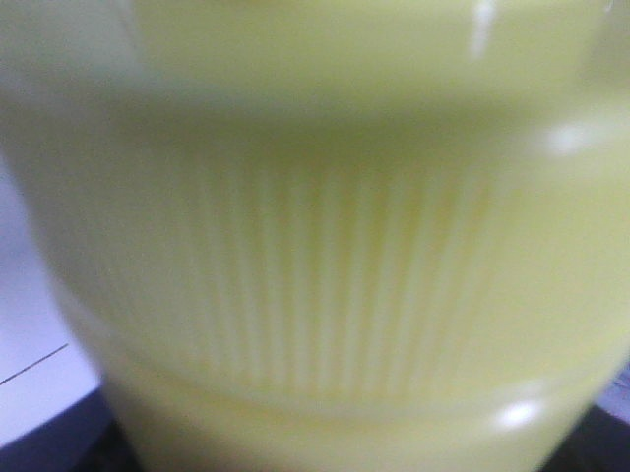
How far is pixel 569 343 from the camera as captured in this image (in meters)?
0.13

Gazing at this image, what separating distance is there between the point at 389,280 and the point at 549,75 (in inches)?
8.51

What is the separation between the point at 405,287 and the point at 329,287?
0.049 ft

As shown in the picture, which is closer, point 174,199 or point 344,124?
point 174,199

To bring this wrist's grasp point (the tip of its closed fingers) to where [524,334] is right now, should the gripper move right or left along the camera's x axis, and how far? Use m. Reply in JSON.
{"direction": "right", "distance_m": 0.043}

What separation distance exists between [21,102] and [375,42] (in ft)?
0.59

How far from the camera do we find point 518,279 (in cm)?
11.3

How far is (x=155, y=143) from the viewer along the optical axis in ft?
0.36

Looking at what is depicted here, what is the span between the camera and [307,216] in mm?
92

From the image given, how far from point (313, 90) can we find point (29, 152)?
13.4cm

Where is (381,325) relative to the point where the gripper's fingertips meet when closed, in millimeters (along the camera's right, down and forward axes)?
(9, -14, -30)

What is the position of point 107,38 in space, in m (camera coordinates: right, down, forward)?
(-0.069, -0.063, 0.165)

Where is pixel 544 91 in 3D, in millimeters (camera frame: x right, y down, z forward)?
(119, -68, 250)

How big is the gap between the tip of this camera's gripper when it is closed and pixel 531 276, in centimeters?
5.4

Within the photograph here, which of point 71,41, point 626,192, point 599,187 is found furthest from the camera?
point 599,187

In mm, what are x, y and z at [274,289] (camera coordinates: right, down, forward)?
(-7, 12, 87)

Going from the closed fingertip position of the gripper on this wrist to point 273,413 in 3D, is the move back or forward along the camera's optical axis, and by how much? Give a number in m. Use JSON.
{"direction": "back", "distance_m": 0.030}

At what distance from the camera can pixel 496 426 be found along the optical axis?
0.231 feet

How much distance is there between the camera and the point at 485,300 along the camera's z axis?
0.10 m

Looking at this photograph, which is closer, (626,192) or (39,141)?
(39,141)

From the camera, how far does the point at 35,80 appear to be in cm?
13.6

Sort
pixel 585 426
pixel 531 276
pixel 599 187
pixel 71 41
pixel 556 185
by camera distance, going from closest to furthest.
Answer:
pixel 585 426
pixel 531 276
pixel 71 41
pixel 599 187
pixel 556 185

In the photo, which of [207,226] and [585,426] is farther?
[207,226]

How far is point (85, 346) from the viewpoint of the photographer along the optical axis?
0.10 metres

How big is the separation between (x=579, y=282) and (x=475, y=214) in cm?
6.6

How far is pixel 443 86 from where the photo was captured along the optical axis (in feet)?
0.86

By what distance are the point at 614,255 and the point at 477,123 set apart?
0.286ft
